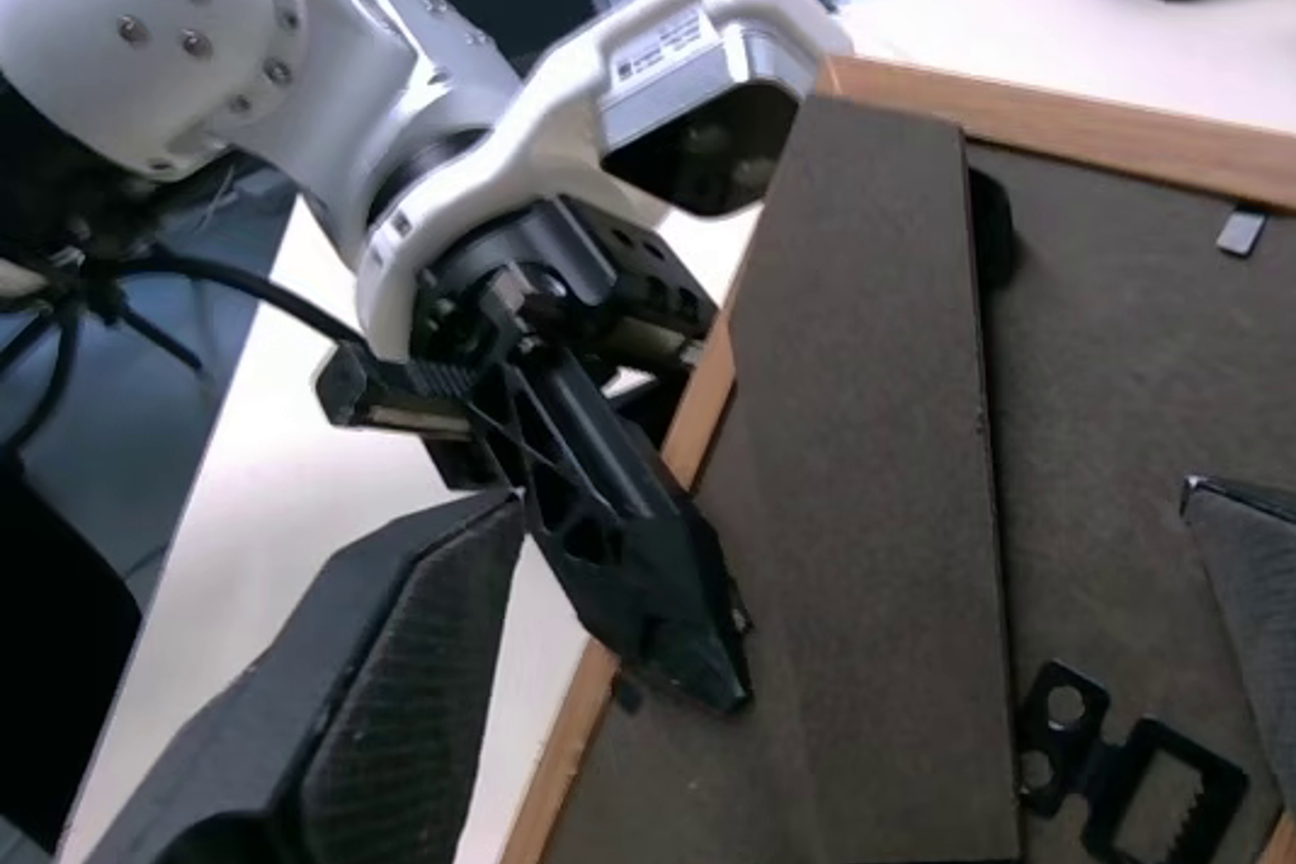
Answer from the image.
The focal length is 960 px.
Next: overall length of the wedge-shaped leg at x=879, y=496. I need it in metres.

0.106 m.

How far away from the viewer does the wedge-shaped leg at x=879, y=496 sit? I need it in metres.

0.129 m.

